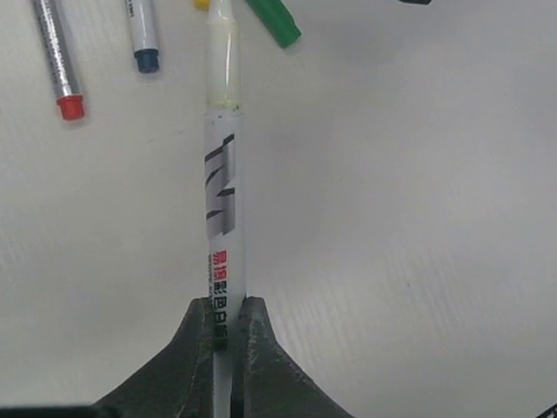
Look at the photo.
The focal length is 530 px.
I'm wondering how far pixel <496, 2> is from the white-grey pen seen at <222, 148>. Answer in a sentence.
I'd say 247 mm.
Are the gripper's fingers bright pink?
No, the gripper's fingers are dark grey or black.
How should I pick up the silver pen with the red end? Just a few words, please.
Grip it gently around the barrel.
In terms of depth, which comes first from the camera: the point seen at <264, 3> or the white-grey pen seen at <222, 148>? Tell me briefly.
The white-grey pen, it seems.
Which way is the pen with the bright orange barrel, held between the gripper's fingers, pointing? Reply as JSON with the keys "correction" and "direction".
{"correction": "The barrel of the held pen is mostly white, not bright orange.", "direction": "away from the gripper, toward the top of the photo"}
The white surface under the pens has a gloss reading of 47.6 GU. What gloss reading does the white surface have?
The white surface has a gloss reading of 47.6 GU.
